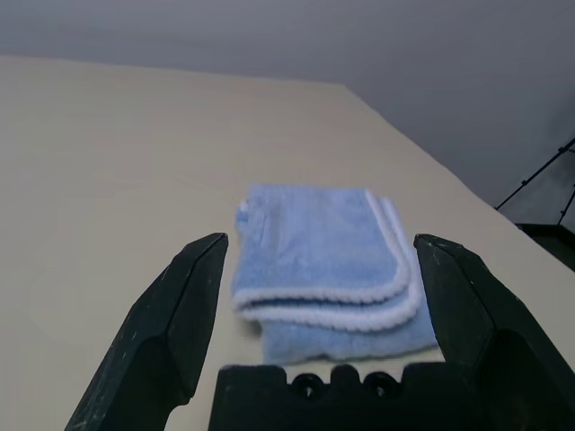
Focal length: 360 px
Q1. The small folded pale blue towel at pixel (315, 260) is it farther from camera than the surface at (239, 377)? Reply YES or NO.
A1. YES

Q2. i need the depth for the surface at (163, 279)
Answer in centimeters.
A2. 9.2 centimeters

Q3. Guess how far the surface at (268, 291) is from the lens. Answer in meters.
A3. 0.201 meters

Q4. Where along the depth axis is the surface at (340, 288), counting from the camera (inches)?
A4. 8.2 inches

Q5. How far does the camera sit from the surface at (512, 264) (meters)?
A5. 0.327 meters

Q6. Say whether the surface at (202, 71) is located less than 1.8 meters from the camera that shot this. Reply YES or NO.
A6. YES

